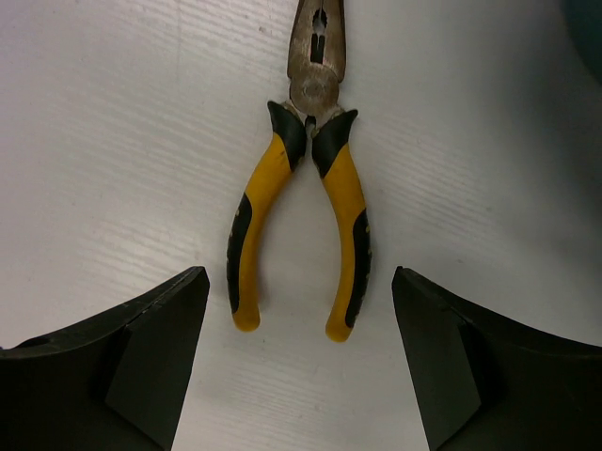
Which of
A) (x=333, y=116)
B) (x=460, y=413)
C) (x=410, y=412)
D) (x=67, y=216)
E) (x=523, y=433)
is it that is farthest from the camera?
(x=410, y=412)

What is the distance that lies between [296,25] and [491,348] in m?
0.12

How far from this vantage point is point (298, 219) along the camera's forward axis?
0.16m

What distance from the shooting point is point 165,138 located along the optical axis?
0.15 m

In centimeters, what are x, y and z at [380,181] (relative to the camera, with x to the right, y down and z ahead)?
(3.5, -1.8, 15.5)

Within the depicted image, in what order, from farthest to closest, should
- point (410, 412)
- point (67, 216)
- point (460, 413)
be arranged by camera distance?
point (410, 412) > point (67, 216) > point (460, 413)

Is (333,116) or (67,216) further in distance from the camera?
(67,216)

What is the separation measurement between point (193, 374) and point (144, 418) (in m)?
0.09

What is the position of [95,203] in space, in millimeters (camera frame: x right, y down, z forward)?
(-86, -9, 157)

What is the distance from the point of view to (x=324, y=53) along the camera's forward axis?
0.438 feet

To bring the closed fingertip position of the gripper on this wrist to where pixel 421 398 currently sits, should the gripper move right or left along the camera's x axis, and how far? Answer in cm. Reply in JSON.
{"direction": "right", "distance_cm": 3.8}

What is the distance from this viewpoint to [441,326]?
0.314 ft

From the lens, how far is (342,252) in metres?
0.15

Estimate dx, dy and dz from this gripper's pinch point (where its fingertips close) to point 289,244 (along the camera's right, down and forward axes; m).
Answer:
(-0.004, -0.012, 0.013)

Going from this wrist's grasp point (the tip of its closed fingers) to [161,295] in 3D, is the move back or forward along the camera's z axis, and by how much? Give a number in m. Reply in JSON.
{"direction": "back", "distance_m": 0.040}

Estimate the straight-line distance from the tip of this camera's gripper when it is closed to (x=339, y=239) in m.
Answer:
0.03

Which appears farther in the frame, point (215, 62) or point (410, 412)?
point (410, 412)

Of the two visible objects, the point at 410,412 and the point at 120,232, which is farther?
the point at 410,412

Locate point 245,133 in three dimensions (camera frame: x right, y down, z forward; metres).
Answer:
(-0.021, -0.036, 0.150)

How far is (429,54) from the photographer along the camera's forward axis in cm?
14.2

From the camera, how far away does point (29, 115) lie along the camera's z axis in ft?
0.48

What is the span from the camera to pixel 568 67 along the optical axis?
144 mm

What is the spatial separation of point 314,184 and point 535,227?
9.9 cm

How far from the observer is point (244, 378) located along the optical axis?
17.9 cm

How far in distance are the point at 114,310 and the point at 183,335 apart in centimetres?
2.9

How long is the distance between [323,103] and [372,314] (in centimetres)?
9.6
